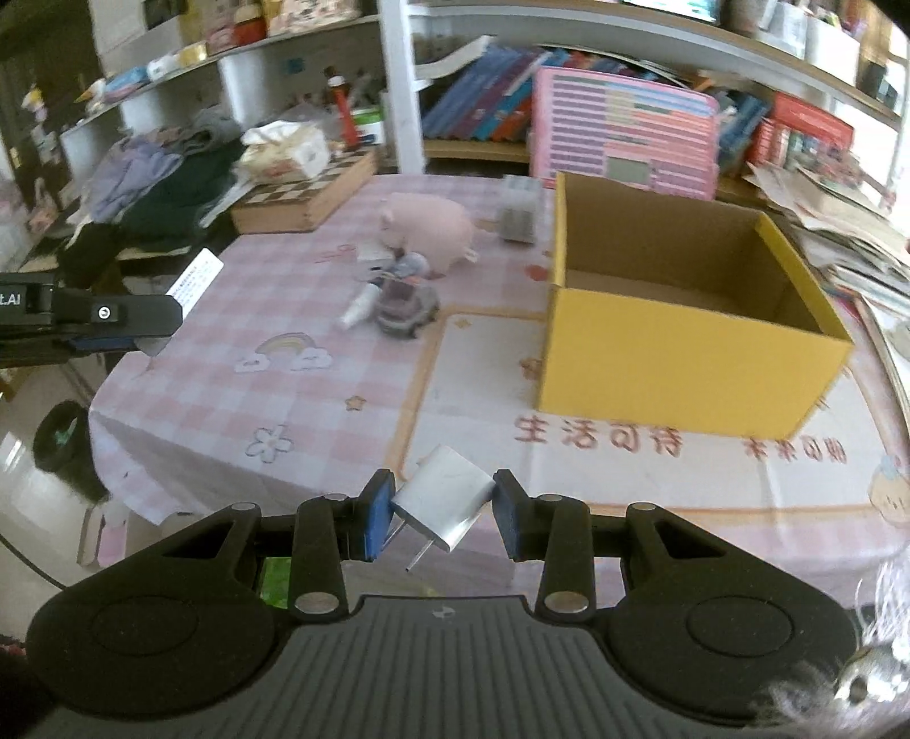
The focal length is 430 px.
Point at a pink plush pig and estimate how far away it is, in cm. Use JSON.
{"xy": [434, 227], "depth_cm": 42.4}
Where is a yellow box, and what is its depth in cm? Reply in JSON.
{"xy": [687, 316], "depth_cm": 22.7}
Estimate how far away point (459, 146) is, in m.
0.691
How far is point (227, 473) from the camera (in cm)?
31.8
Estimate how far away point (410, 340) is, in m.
0.393
